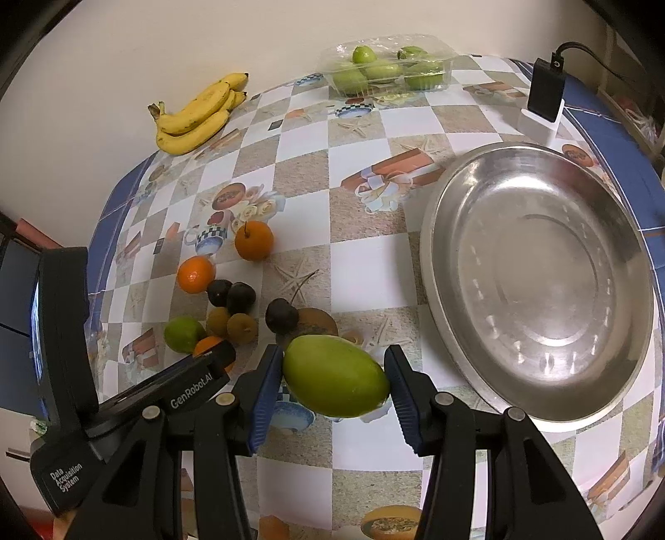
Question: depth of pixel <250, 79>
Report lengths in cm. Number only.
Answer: 35.5

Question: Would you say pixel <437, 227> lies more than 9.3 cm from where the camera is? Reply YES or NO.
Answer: YES

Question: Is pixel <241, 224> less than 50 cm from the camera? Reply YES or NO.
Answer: YES

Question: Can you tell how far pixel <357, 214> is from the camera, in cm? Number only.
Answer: 22.0

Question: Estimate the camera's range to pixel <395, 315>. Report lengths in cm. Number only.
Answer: 18.3

